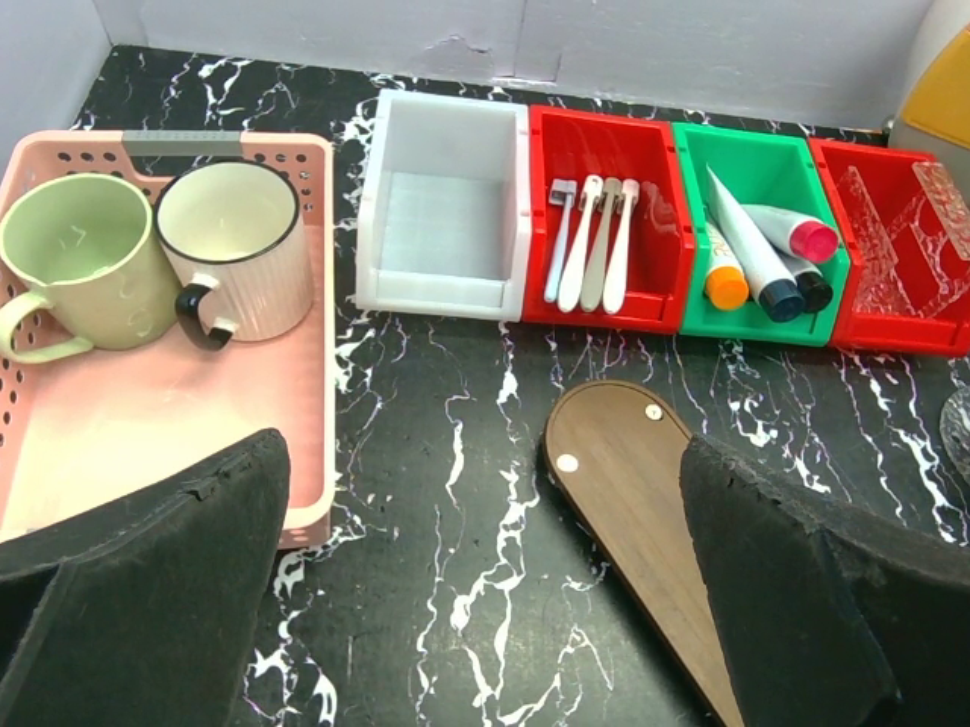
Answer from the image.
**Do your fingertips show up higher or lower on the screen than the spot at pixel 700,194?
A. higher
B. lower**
B

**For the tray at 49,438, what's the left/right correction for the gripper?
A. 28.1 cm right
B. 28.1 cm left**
B

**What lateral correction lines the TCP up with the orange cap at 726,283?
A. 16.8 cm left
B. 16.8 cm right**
B

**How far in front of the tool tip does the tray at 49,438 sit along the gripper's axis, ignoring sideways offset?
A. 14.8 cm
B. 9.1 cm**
A

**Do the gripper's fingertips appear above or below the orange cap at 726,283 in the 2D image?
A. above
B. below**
B

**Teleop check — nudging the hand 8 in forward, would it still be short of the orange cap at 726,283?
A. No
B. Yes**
B

